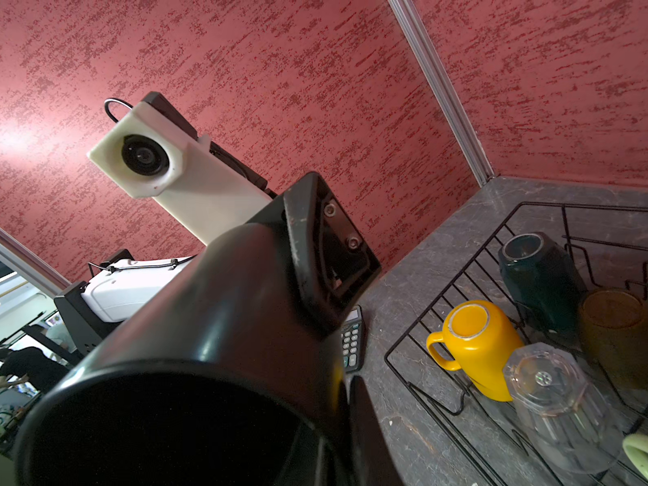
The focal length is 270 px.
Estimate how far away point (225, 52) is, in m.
0.61
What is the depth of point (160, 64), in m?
0.59
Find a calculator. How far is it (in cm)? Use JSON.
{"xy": [353, 329], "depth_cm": 64.2}
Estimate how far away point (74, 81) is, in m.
0.56
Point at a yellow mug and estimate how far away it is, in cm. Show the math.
Location: (478, 336)
Edge pixels: (466, 374), (505, 314)
Size in pixels = √((505 − 466)² + (374 − 314)²) = 72 px
Real size ≈ 8.3 cm
Depth = focal length × real size ÷ size in pixels = 270 × 8.3 ÷ 72 = 31.1 cm
